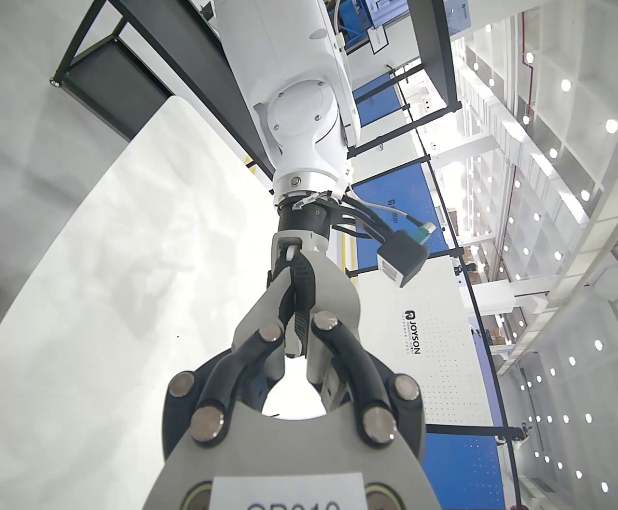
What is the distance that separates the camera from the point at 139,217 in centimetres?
28.4

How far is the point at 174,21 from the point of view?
63.7 cm

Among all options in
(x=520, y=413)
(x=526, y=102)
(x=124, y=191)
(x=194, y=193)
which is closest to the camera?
(x=124, y=191)

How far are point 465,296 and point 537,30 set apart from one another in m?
4.18

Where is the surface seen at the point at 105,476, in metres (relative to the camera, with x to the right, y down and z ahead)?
(-0.187, 0.216, 0.201)

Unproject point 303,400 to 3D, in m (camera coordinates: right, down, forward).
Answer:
(0.001, 0.319, 0.492)

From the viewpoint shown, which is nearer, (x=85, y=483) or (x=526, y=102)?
(x=85, y=483)

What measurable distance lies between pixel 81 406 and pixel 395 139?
2.48 metres

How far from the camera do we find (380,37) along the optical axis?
2.12m

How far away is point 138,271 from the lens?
273 millimetres

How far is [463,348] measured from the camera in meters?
1.41

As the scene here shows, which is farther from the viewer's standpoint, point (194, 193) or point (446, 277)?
point (446, 277)

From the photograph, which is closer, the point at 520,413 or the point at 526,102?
the point at 526,102

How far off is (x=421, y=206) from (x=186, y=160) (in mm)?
1924

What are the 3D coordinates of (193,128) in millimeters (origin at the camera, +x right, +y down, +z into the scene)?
(-179, -194, 381)

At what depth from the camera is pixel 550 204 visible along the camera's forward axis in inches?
152.08

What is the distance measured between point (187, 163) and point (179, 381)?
0.36 meters

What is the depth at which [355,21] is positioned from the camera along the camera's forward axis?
2.10 m

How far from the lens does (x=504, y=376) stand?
5.12 meters

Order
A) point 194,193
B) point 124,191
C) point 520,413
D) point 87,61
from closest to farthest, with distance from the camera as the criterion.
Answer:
1. point 124,191
2. point 194,193
3. point 87,61
4. point 520,413

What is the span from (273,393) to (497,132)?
18.527 ft

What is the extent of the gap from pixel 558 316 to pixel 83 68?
665.8cm

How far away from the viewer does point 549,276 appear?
12.905 ft
